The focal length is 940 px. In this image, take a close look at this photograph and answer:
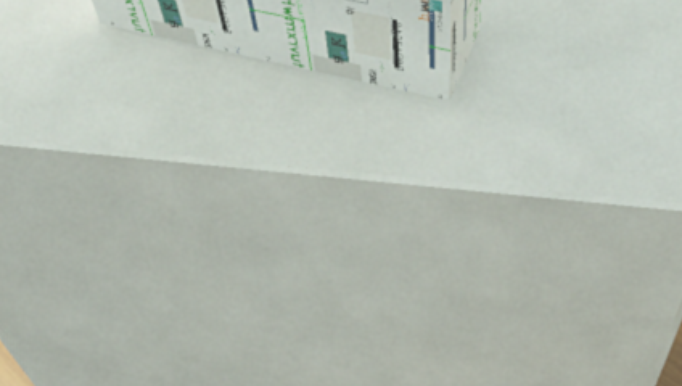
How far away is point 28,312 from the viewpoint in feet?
1.977

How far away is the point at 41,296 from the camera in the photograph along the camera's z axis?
581 mm

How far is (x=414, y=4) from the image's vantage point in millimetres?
414

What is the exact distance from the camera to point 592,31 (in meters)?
0.475

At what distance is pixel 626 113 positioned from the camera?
1.443 ft

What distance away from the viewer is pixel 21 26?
513 mm
